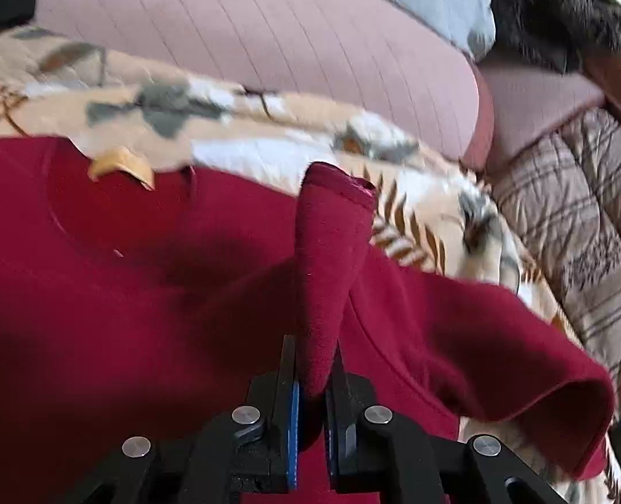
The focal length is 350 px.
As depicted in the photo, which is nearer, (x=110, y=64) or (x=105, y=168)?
(x=105, y=168)

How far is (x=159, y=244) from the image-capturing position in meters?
0.185

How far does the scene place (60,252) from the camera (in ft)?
0.485

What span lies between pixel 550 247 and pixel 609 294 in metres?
0.127

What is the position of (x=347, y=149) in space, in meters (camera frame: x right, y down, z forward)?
(0.043, -0.117, 0.391)

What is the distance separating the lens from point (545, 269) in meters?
0.465

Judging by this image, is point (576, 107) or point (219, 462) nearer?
point (219, 462)

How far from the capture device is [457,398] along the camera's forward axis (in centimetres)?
19.6

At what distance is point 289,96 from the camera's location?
0.345 m

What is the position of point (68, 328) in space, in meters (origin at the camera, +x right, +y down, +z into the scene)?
(-0.107, 0.033, 0.128)

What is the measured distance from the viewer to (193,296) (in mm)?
171

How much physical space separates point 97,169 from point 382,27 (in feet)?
1.261

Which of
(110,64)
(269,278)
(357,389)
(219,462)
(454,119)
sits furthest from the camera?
(454,119)

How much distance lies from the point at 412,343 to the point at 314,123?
248 mm

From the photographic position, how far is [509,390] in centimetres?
18.4

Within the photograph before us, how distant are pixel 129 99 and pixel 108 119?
6.9cm

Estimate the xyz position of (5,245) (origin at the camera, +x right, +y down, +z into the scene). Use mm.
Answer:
(-154, -5, 129)

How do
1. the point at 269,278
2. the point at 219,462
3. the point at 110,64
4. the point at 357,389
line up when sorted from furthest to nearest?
the point at 110,64 > the point at 269,278 > the point at 357,389 > the point at 219,462

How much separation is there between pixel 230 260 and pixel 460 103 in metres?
0.446

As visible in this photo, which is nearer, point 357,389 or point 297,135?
point 357,389

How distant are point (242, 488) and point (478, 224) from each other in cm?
44.8

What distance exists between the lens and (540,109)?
0.531 metres

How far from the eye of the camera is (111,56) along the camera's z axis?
10.14 inches
